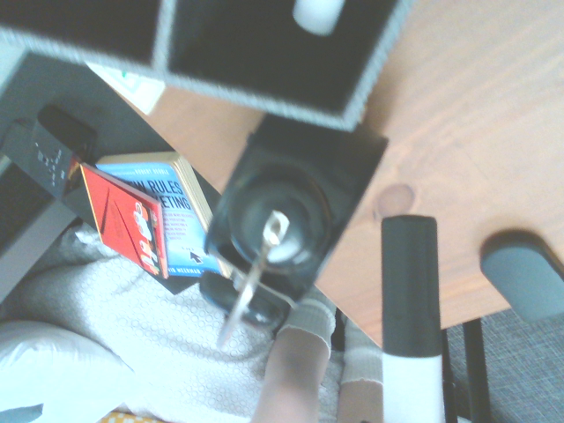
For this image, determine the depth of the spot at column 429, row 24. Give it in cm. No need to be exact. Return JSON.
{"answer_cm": 25}
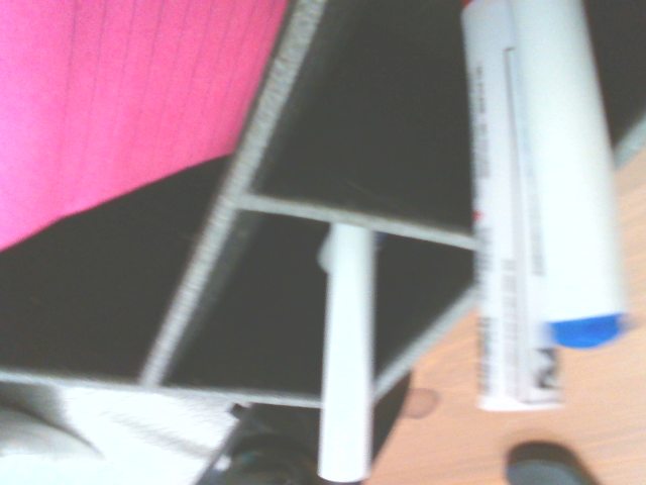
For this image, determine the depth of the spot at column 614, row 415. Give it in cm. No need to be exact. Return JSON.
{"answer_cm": 30}
